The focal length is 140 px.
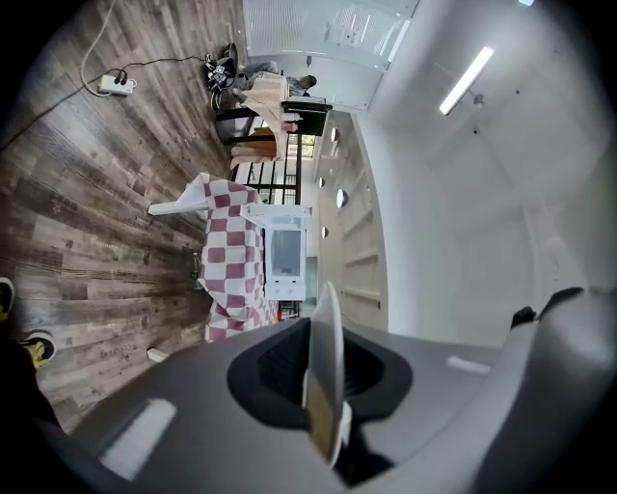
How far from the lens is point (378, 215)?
82.27 inches

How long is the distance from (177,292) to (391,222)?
105.97 inches

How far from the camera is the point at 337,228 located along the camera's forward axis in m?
6.384

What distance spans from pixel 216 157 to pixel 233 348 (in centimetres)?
206.9

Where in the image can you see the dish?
(327, 360)

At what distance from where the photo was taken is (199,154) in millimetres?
1073

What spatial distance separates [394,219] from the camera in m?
2.068

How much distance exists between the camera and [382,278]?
198.8 cm

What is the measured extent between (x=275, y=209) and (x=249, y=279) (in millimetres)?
339

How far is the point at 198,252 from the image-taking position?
1227mm

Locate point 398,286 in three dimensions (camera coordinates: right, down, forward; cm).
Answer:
(126.3, 56.8, 187.9)

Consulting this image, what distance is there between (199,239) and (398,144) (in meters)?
3.885

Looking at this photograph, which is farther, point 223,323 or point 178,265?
point 178,265

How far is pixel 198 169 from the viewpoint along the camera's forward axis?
3.654ft

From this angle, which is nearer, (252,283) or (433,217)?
(252,283)

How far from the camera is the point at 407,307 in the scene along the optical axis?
184.2 cm

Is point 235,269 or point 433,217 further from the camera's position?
point 433,217

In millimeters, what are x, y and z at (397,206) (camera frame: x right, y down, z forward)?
(1408, -648, 2122)
